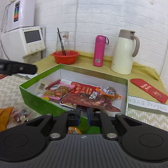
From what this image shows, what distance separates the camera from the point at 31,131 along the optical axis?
0.178ft

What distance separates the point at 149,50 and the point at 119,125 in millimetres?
647

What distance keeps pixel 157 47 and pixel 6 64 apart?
0.740 m

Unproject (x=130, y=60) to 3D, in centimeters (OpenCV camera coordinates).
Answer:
(26.5, -13.3, 48.9)

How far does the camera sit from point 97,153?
0.041 meters

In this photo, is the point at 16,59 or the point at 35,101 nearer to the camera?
the point at 35,101

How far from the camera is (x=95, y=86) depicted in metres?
0.364

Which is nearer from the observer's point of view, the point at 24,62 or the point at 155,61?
the point at 155,61

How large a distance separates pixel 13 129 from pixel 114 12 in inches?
27.74

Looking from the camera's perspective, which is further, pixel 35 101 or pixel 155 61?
pixel 155 61

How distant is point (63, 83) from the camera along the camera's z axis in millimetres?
391

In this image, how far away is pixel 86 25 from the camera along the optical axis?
1.916 ft

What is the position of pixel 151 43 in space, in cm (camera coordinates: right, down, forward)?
(44.3, -27.0, 47.9)

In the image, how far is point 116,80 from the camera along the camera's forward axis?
1.063 ft

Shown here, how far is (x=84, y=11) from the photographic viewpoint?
0.535m

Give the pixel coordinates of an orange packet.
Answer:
(1, 120)

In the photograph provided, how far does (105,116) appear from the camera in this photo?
0.086m

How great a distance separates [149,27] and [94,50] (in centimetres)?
41.5
